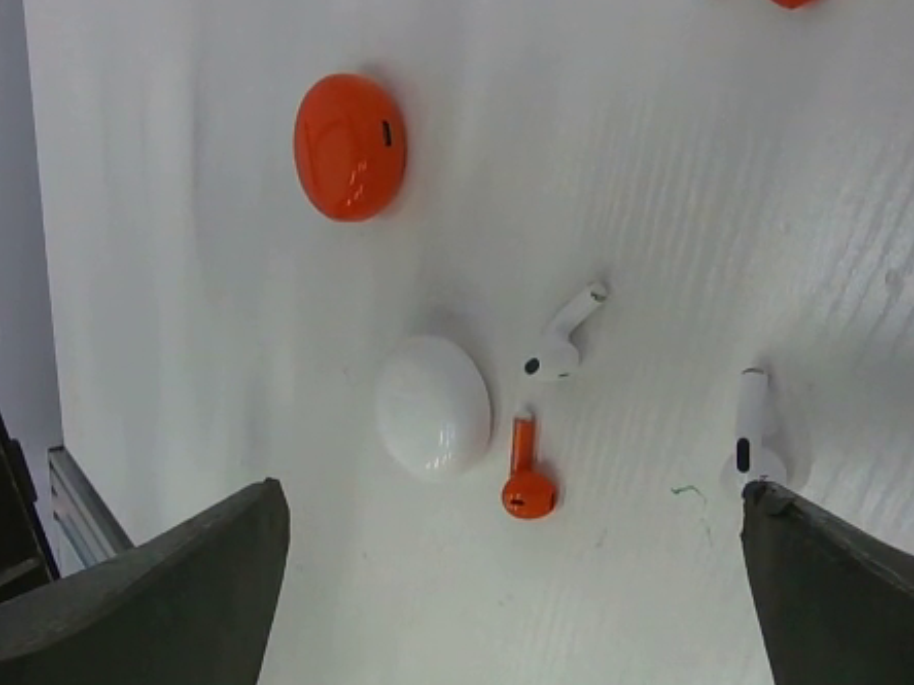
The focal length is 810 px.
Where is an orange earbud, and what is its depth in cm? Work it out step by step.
Pixel: (523, 470)
Edges: (529, 418), (529, 519)
Apparent size = 519 - 418 = 101 px
Actual size: about 3.1 cm
Depth = focal length * actual size / apparent size = 810 * 3.1 / 101 = 24.9 cm
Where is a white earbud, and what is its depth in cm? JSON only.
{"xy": [569, 328], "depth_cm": 22.4}
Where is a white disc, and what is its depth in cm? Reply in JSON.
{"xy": [435, 404], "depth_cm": 25.4}
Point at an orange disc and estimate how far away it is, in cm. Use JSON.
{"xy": [348, 145], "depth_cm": 26.1}
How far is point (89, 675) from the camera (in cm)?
8.1
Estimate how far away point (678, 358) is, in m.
0.204
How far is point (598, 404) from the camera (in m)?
0.228
